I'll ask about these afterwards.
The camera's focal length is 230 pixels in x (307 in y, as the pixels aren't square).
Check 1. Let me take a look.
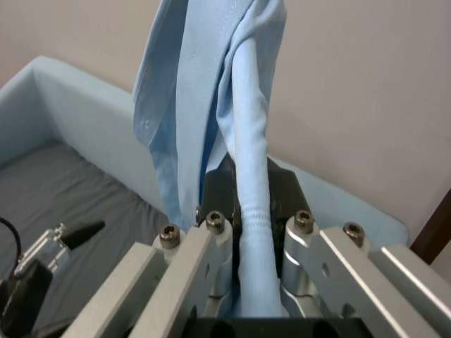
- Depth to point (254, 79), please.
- 12.6 centimetres.
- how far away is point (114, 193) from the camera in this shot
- 99.0 centimetres.
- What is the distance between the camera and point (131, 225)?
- 90.2 centimetres.
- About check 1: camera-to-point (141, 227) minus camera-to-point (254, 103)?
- 77.5 centimetres.
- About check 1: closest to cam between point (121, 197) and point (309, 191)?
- Point (309, 191).
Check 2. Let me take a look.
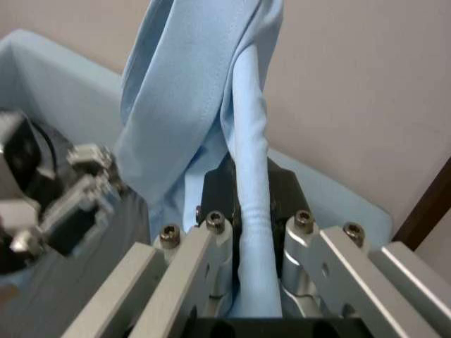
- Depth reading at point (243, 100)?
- 12.6 centimetres.
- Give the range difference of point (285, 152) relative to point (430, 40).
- 27.5 centimetres.
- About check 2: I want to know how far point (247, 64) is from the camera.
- 13.3 centimetres.
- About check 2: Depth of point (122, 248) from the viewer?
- 77.2 centimetres.
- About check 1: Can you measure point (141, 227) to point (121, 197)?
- 16.0 centimetres.
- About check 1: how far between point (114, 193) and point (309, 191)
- 79.5 centimetres.
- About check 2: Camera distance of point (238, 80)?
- 13.1 centimetres.
